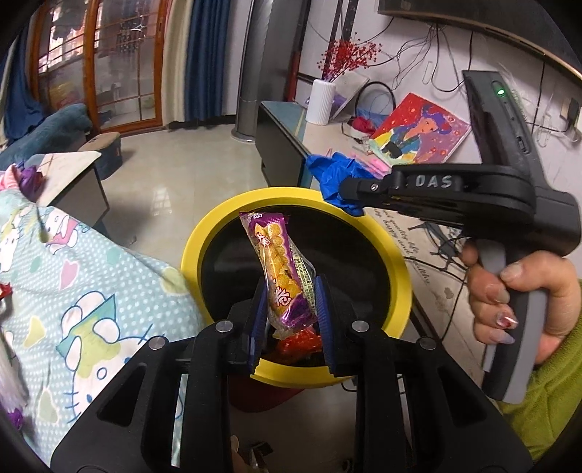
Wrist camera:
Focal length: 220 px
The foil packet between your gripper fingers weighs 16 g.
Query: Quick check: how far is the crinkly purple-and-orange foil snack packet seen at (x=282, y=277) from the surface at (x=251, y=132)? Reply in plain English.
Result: The Euclidean distance from the crinkly purple-and-orange foil snack packet seen at (x=282, y=277) to the surface at (x=251, y=132) measures 172.3 cm.
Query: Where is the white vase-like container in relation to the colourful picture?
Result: It is next to the picture, on the same counter or cabinet.
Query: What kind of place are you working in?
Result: A room inside a home
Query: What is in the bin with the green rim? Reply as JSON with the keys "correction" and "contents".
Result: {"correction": "the bin's rim is yellow, not green", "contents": "shiny packets or wrappers"}
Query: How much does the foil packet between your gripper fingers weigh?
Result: 16 g
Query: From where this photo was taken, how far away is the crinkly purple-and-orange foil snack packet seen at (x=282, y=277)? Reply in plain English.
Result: The depth of the crinkly purple-and-orange foil snack packet seen at (x=282, y=277) is 12.6 cm.
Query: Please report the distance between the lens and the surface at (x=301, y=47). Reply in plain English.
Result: Measured from the camera, the surface at (x=301, y=47) is 132.0 cm away.
